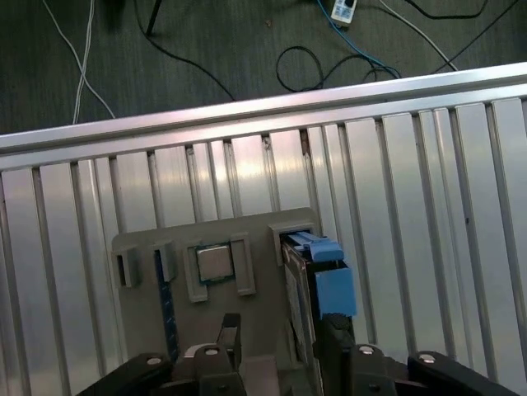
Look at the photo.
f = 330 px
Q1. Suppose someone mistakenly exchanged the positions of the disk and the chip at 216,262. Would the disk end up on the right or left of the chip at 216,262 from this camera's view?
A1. left

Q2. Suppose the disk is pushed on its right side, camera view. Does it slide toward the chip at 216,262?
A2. yes

